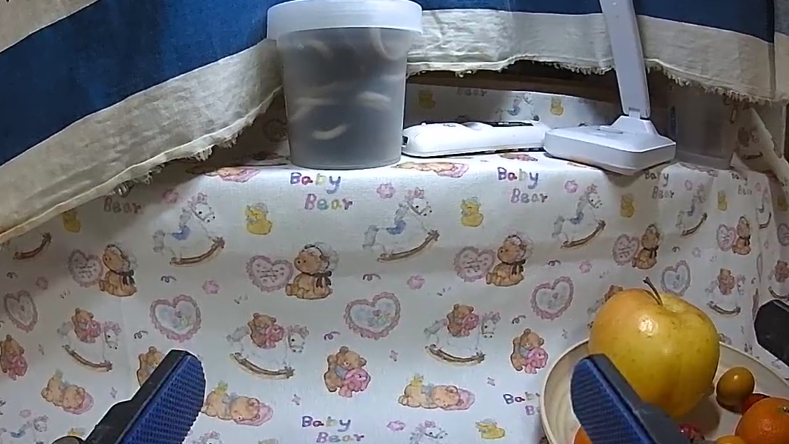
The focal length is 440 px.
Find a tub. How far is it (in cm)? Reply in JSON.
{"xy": [345, 84], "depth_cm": 25.5}
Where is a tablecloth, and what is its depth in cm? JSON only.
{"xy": [387, 251], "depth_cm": 27.2}
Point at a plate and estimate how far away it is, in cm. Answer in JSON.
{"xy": [558, 394], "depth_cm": 25.1}
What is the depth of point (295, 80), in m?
0.26
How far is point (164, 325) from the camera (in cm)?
26.1
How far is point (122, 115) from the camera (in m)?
0.20
